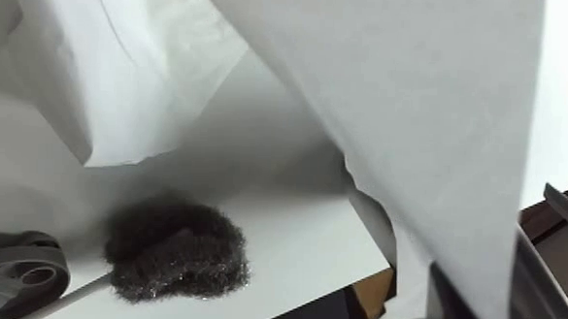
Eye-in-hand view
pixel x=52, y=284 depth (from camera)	49.5 centimeters.
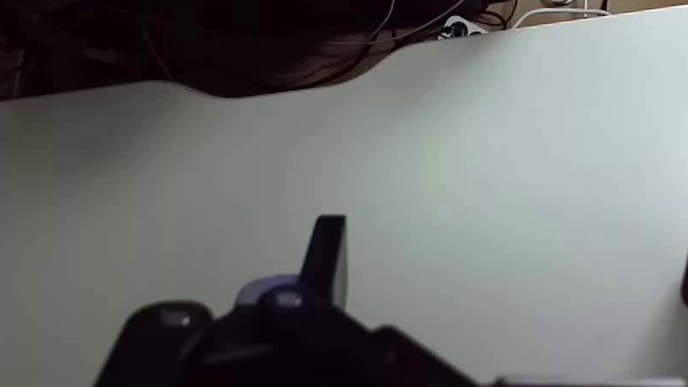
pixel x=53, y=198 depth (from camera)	68.5 centimeters.
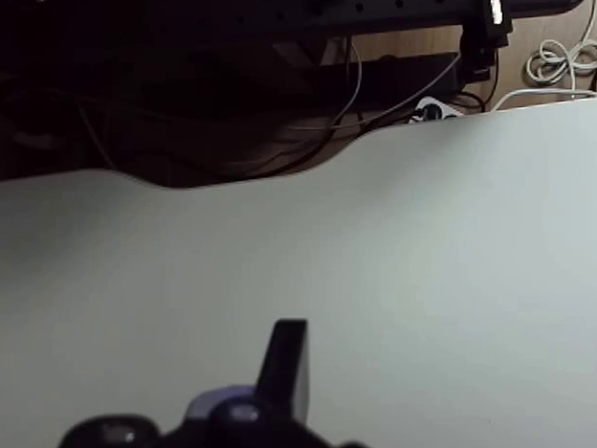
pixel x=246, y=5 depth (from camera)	55.7 centimeters.
